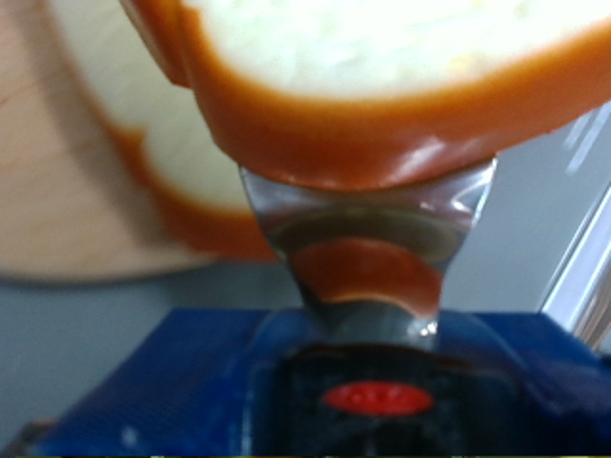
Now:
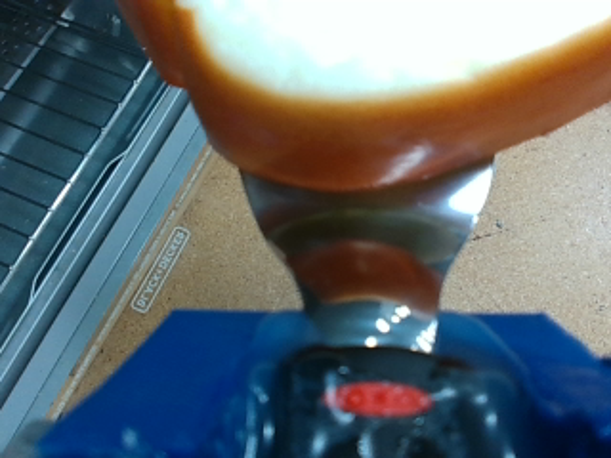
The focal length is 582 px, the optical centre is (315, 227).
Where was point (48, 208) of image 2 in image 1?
out of view
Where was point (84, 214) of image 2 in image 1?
out of view
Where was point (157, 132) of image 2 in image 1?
out of view
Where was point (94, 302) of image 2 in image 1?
out of view
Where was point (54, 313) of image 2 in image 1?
out of view
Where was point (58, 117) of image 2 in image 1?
out of view
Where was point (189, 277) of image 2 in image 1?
out of view
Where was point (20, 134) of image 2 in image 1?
out of view
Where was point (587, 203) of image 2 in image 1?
out of view
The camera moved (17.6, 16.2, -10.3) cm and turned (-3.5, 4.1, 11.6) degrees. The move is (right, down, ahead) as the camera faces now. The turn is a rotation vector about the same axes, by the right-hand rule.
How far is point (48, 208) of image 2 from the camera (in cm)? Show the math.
Same point in image 1: out of view, so can't triangulate
Estimated depth ≈ 31.5 cm
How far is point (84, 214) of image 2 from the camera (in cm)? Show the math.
Same point in image 1: out of view, so can't triangulate
Estimated depth ≈ 35.7 cm
